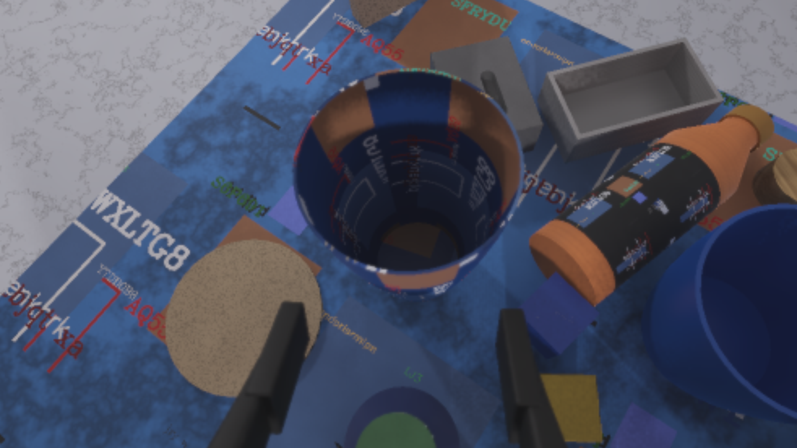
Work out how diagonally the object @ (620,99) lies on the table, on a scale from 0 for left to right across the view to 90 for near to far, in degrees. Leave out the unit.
15

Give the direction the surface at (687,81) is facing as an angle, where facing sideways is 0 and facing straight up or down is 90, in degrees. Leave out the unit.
0

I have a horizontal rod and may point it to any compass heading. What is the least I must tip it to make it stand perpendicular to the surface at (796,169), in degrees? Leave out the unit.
90

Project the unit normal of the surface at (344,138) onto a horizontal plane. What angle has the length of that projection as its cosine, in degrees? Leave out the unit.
6

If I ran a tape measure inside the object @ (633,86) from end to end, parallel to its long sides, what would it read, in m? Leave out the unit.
0.099

